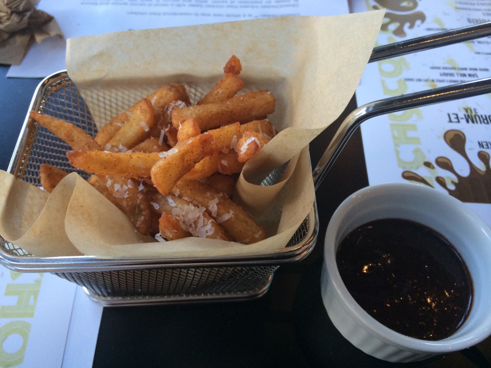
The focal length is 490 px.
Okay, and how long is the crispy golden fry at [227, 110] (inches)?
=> 1.9 inches
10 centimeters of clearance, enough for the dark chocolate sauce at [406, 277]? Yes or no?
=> yes
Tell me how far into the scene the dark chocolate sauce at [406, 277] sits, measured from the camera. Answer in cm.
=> 19.8 centimeters
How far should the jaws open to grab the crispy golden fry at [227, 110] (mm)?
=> 11 millimeters
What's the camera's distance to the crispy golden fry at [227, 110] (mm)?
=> 223 millimeters
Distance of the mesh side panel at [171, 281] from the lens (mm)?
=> 212 millimeters
